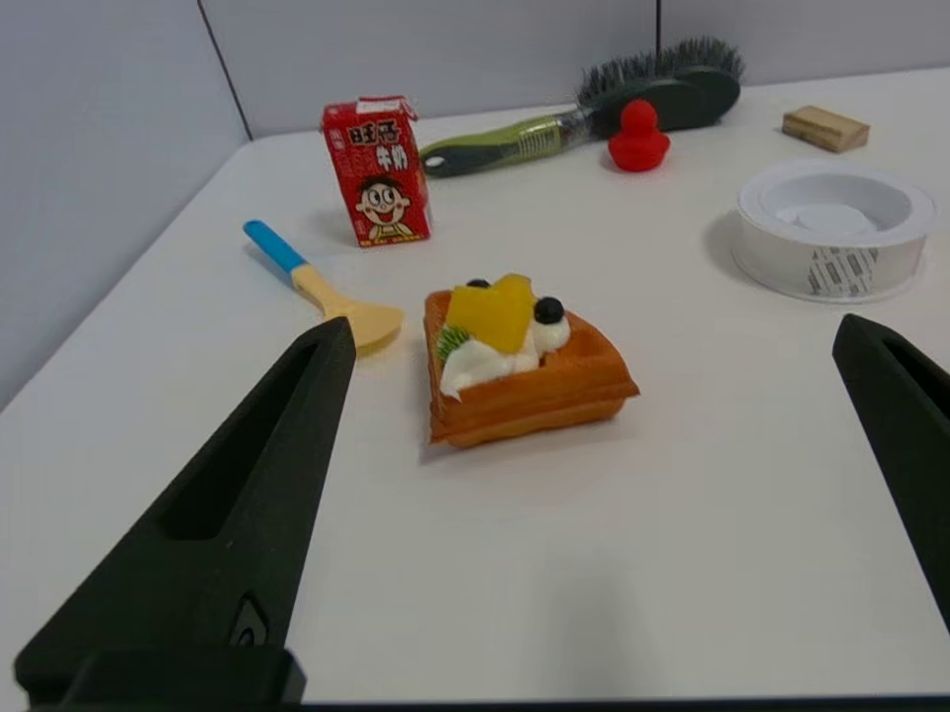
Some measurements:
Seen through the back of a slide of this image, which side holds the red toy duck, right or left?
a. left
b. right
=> a. left
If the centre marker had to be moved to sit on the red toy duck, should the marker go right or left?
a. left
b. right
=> b. right
